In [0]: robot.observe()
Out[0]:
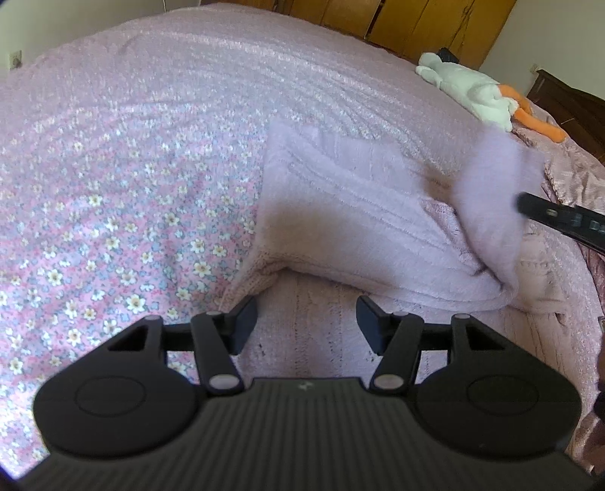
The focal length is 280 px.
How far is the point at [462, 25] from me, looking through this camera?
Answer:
188.7 cm
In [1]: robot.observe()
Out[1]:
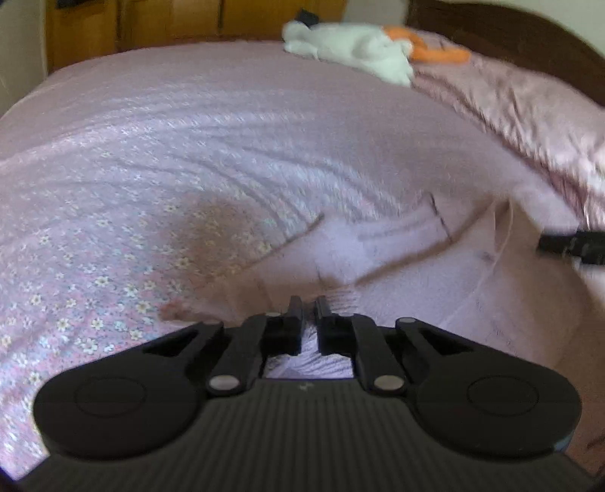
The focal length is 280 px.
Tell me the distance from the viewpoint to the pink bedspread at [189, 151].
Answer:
32.4 cm
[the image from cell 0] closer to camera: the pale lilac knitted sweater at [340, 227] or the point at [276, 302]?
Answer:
the point at [276, 302]
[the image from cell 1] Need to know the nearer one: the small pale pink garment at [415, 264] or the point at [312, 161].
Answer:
the small pale pink garment at [415, 264]
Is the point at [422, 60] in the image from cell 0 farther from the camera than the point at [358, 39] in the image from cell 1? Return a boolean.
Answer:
true
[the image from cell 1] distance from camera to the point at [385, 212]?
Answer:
30.8 cm
